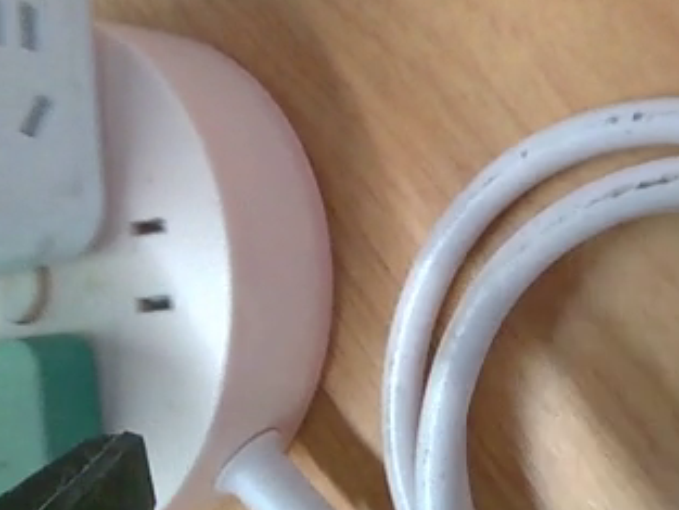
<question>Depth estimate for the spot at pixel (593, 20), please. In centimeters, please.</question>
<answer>13.0 cm</answer>
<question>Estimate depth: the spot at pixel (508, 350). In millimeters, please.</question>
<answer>141 mm</answer>
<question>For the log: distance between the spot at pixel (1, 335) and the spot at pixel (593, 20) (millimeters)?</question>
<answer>119 mm</answer>
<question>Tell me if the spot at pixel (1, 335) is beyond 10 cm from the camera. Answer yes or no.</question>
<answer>yes</answer>
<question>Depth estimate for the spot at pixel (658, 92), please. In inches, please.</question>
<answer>4.9 in</answer>
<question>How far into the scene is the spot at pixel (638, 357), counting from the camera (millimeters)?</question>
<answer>129 mm</answer>
